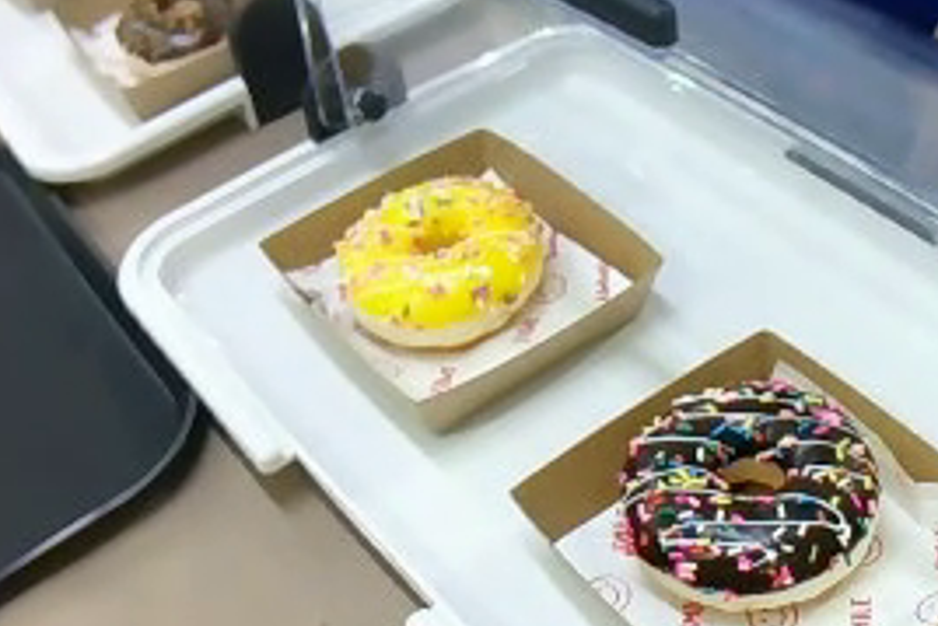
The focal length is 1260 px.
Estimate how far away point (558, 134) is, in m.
0.66
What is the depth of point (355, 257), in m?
0.55
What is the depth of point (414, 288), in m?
0.53
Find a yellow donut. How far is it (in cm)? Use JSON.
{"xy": [442, 260], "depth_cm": 54.1}
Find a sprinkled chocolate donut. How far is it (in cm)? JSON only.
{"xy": [747, 487], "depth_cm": 44.1}
